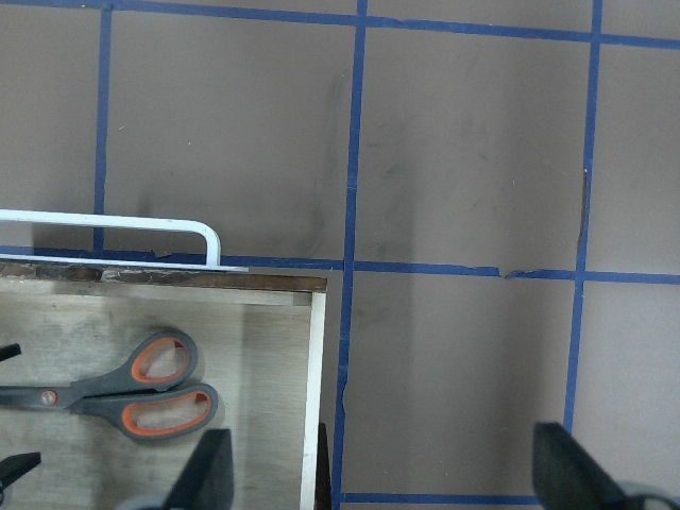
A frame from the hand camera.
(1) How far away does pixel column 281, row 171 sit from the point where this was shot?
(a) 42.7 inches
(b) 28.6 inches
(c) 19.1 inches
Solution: c
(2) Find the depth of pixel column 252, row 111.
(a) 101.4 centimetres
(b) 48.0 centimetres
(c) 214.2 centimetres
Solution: b
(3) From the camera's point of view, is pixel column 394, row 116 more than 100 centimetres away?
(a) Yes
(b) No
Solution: b
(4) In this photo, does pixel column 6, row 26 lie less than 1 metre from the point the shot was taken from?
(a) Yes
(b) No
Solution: a
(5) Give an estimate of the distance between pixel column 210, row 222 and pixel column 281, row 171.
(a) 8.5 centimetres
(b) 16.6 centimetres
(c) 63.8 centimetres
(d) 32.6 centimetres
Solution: a
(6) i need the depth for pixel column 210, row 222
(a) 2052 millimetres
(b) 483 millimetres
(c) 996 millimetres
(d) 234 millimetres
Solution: b
